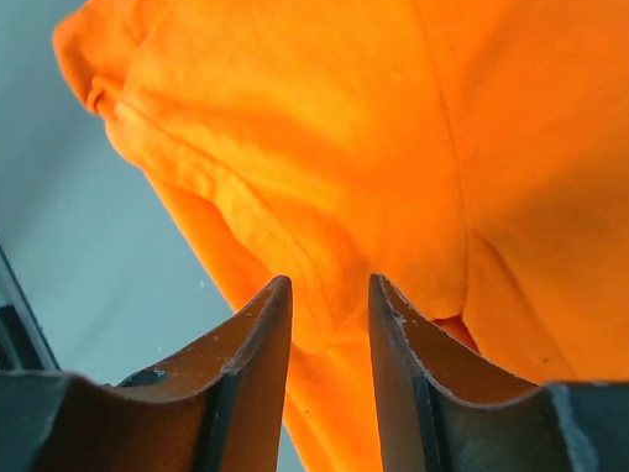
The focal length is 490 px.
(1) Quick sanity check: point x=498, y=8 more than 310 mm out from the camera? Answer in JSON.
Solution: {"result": false}
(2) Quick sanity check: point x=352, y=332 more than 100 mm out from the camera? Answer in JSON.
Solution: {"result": true}
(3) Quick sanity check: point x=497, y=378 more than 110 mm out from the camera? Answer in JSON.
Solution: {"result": false}
